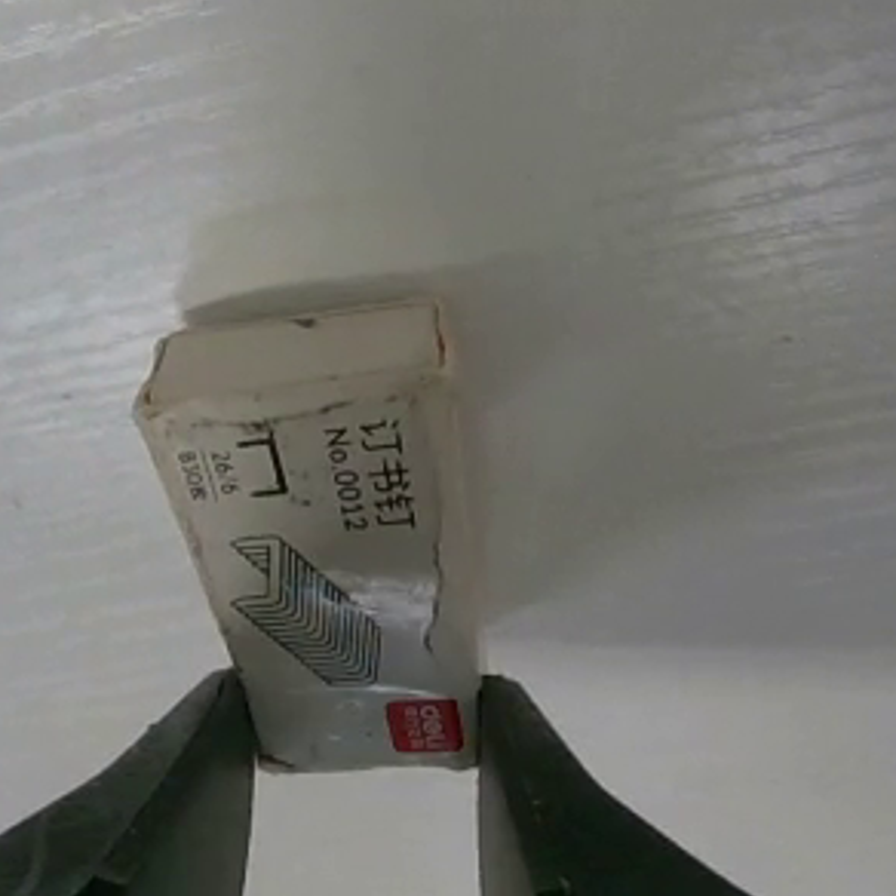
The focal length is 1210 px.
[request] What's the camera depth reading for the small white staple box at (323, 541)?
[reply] 121 mm
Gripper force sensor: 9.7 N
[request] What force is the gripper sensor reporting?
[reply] The gripper force sensor reads 9.7 N.
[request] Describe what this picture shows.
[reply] Two dark gripper fingers hold a worn white box of Deli staples, printed with a drawing of staples and a red logo, against a pale, shiny surface.
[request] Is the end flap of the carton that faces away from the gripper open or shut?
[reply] Shut
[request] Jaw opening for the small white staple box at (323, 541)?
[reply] 29 mm
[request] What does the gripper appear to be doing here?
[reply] Gripping a small box
